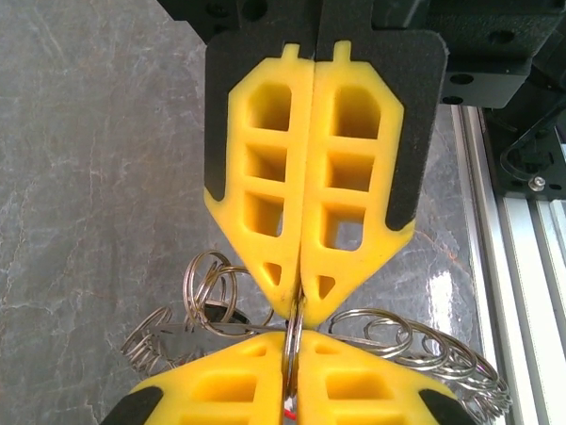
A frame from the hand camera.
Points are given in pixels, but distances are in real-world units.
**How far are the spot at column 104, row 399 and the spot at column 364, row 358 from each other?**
Approx. 0.262 m

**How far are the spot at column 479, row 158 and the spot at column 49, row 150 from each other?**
Approx. 0.442 m

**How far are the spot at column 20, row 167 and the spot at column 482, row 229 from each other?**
Approx. 0.454 m

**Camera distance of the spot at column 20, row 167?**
Approx. 0.375 m

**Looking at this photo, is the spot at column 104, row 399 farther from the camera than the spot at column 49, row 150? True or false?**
False

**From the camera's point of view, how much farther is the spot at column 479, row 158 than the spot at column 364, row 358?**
Approx. 0.294 m

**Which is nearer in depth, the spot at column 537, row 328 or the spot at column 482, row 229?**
The spot at column 537, row 328

